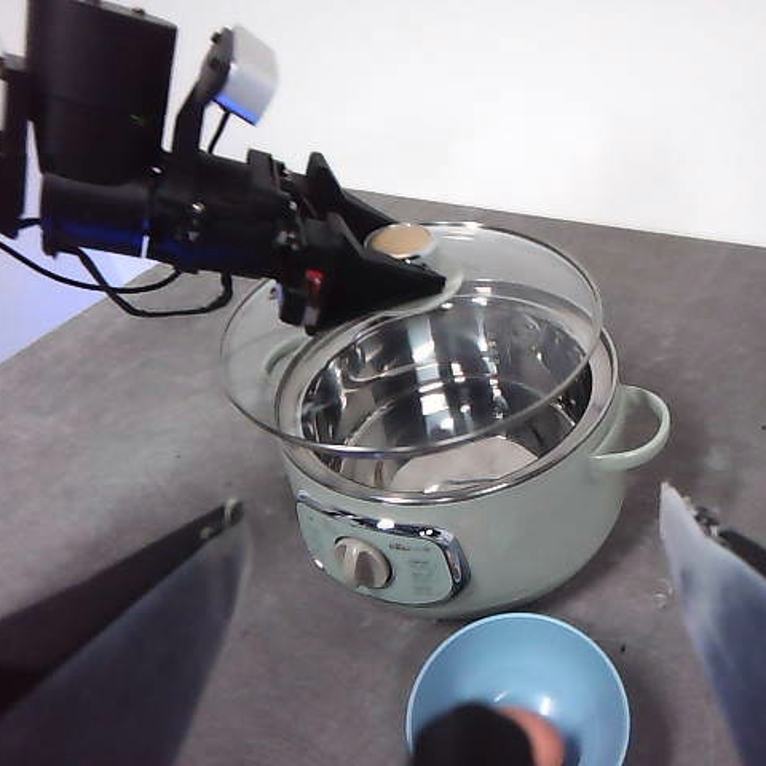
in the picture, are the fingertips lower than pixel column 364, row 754 Nope
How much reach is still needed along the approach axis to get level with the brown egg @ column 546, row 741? About 17.9 cm
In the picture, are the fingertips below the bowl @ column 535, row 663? Nope
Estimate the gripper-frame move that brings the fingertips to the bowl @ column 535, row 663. Right 4.5 cm / down 24.5 cm / forward 23.0 cm
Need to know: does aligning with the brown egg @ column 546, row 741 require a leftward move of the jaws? Nope
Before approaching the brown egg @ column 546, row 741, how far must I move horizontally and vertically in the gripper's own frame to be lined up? Right 4.7 cm / down 25.1 cm
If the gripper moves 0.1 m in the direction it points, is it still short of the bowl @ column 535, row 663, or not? Yep
